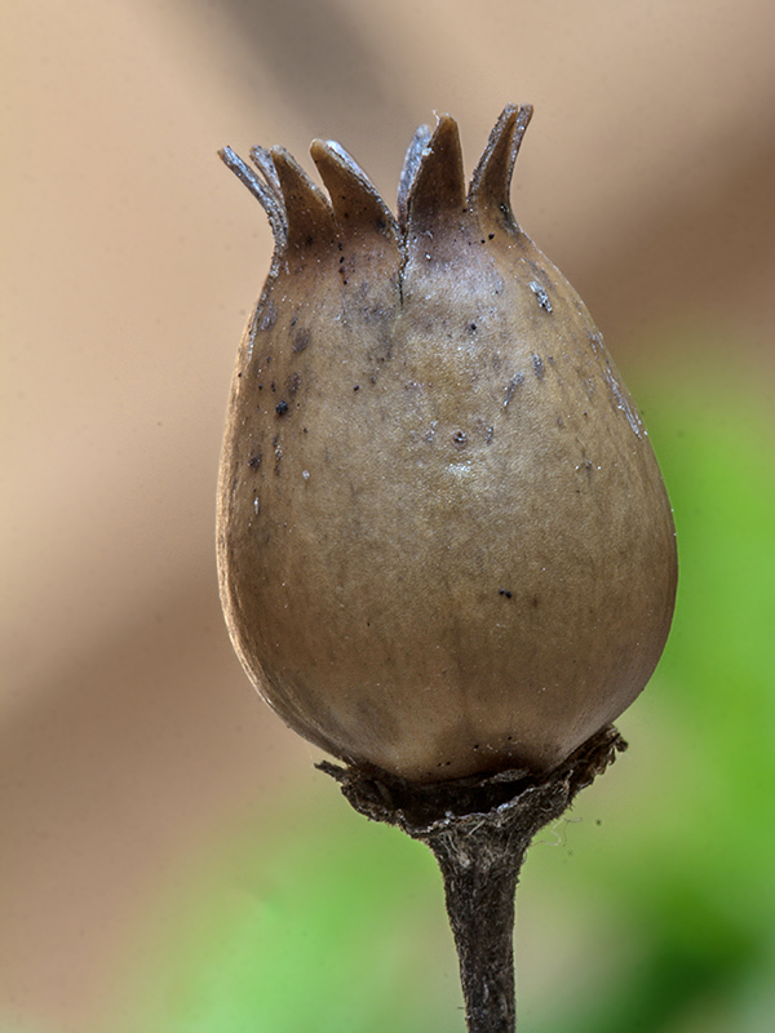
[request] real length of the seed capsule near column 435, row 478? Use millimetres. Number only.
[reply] 14
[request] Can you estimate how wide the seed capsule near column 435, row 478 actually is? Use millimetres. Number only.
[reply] 10
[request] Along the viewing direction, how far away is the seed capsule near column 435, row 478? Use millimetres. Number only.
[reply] 38
